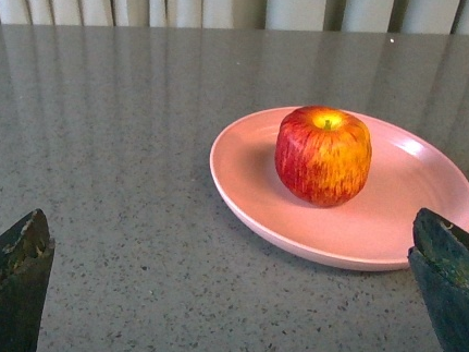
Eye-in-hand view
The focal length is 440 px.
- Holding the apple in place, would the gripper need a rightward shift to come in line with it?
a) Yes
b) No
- a) Yes
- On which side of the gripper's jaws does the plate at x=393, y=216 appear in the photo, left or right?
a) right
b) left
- a) right
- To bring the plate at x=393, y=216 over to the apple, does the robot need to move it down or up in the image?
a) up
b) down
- a) up
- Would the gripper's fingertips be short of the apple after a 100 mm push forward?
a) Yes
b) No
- a) Yes
